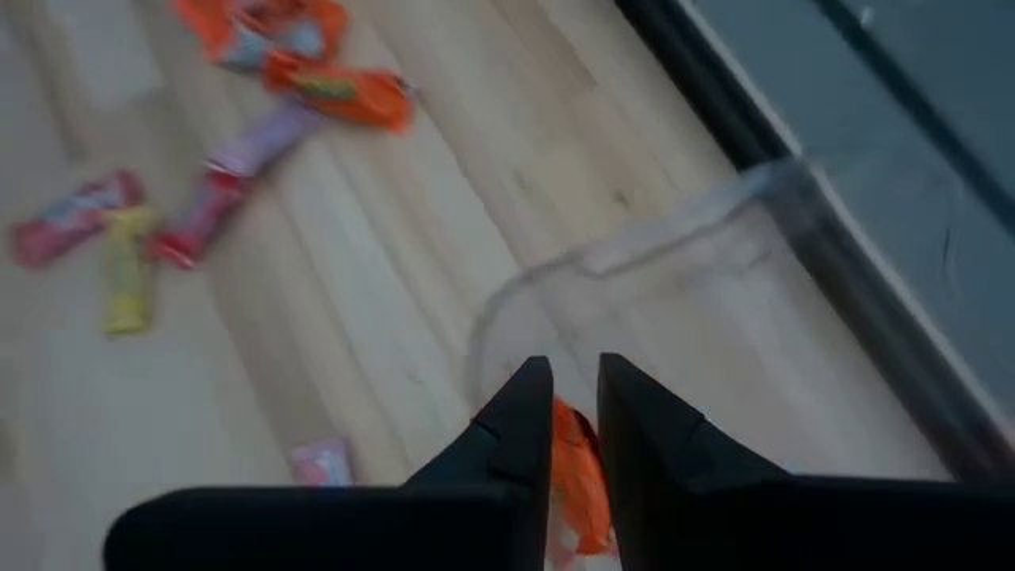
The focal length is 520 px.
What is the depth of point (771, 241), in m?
0.27
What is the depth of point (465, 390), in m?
0.25
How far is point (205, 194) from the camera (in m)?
0.26
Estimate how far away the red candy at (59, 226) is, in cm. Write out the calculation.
Actual size ≈ 7.2 cm
Endpoints: (13, 254), (138, 181)
Size in pixels = √((138 − 13)² + (254 − 181)²) = 145 px
Distance = focal length × actual size ÷ size in pixels = 520 × 7.2 ÷ 145 = 25.8 cm
